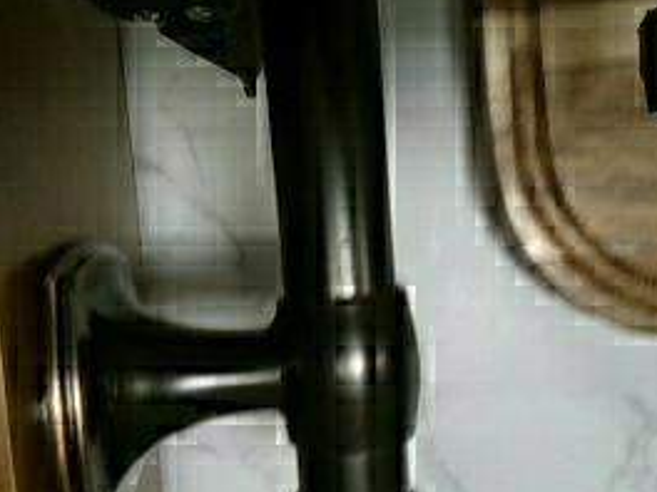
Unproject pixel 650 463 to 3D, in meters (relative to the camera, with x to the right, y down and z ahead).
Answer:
(0.094, 0.064, 0.230)

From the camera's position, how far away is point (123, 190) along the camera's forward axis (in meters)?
0.197

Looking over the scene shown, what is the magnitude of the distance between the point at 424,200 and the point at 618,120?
0.054 metres

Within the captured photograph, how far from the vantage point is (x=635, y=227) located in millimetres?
208

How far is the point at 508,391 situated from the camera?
0.742 feet

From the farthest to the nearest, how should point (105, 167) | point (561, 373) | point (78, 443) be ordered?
point (561, 373) > point (105, 167) > point (78, 443)

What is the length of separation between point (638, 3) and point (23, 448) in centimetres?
17.9

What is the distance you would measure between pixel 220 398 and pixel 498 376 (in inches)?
4.37

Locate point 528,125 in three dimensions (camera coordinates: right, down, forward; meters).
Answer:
(0.053, -0.032, 0.204)

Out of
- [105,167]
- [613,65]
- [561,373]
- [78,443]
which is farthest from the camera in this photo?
[561,373]

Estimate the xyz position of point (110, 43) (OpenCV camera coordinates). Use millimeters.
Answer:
(-56, -52, 195)

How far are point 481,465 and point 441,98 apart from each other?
107 millimetres

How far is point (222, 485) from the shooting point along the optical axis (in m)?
0.225

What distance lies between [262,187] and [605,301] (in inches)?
3.88

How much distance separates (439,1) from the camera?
0.697 feet

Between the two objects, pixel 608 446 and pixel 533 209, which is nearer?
pixel 533 209

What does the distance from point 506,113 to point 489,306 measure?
56 millimetres

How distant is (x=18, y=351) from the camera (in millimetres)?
116

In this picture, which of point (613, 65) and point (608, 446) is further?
point (608, 446)

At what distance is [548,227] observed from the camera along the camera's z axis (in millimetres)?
207

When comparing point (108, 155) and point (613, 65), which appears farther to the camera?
point (613, 65)

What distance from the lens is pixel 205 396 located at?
0.139 m

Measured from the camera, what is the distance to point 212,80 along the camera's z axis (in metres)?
0.214
